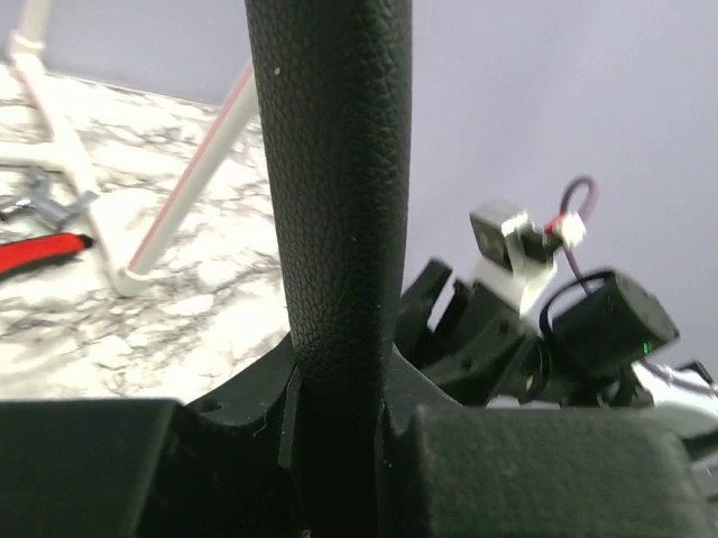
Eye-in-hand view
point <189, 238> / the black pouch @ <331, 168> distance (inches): 25.1
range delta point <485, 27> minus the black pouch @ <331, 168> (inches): 28.6
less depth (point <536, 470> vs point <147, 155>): point <536, 470>
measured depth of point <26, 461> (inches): 1.2
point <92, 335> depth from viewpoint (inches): 18.7
